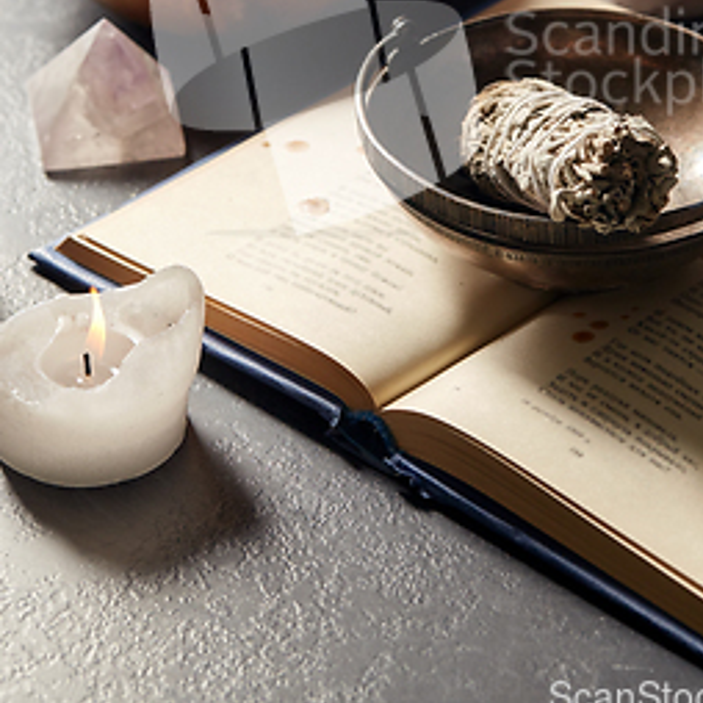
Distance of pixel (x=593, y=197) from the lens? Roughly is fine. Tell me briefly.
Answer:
I'd say 615 mm.
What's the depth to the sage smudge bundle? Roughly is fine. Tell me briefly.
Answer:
I'd say 623 mm.
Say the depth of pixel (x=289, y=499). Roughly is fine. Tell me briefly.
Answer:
Roughly 625 mm from the viewpoint.
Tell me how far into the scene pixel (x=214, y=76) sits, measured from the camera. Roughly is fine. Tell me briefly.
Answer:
About 762 mm.
